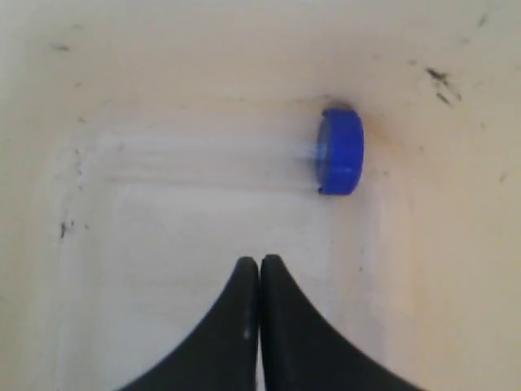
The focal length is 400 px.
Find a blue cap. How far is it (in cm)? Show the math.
Pixel: (339, 160)
Opposite edges: (339, 108), (339, 194)
Apparent size = 194 - 108 = 86 px
Physical size: about 3.6 cm
Distance = focal length * physical size / apparent size = 400 * 3.6 / 86 = 16.7 cm
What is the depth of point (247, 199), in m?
0.176
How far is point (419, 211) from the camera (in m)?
0.180
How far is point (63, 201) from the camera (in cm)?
17.1
